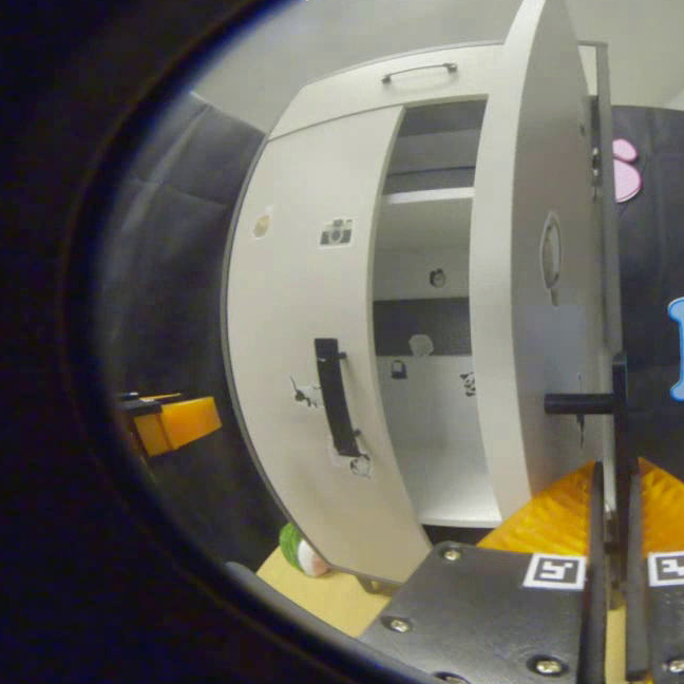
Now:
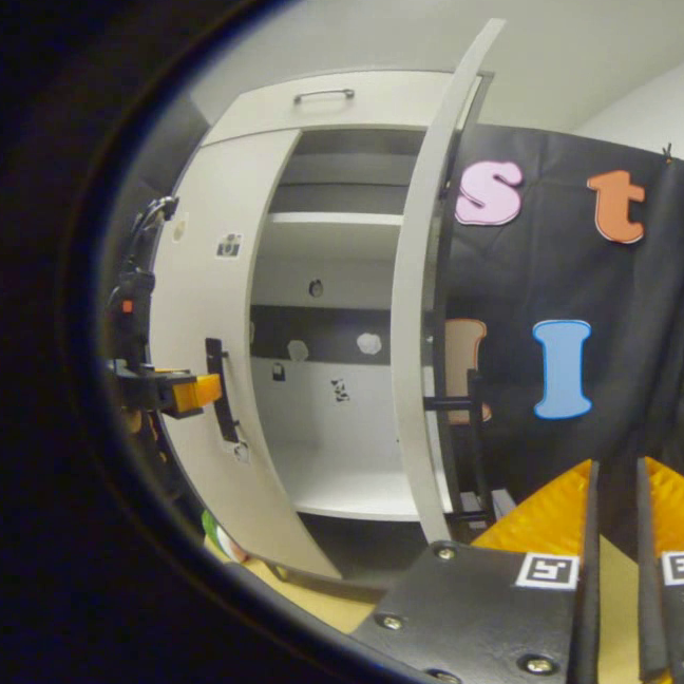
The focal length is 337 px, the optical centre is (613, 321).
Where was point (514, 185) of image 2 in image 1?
[630, 161]
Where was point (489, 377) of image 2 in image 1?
[630, 359]
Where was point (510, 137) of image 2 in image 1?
[613, 114]
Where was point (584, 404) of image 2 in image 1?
out of view
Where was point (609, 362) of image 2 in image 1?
out of view
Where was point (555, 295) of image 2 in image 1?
out of view
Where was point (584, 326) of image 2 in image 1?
out of view
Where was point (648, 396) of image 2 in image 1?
out of view
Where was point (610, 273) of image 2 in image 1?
out of view
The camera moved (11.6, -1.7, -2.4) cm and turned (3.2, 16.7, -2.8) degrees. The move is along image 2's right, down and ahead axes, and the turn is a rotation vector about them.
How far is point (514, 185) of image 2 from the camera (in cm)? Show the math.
In image 1: (630, 161)
Lens distortion: too large to triangulate
Estimated depth: about 94.8 cm
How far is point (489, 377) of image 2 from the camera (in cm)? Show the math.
In image 1: (630, 359)
Lens distortion: too large to triangulate
Estimated depth: about 93.0 cm
